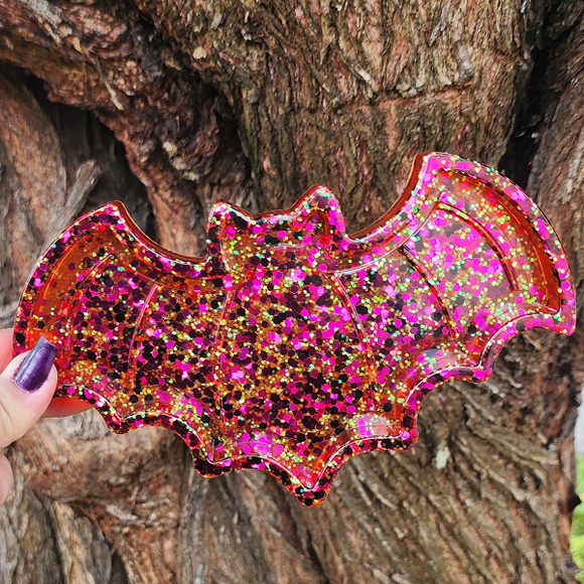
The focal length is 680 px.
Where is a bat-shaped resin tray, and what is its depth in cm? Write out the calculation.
Position in the image: (296, 318)
Edges: (18, 350), (570, 278)
Size in pixels = sqrt((570 - 18)**2 + (350 - 278)**2) = 557 px
Actual size ~ 19.0 cm
Depth = focal length * actual size / size in pixels = 680 * 19.0 / 557 = 23.2 cm
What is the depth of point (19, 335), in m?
0.230
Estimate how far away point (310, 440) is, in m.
0.240
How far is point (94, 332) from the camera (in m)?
0.235
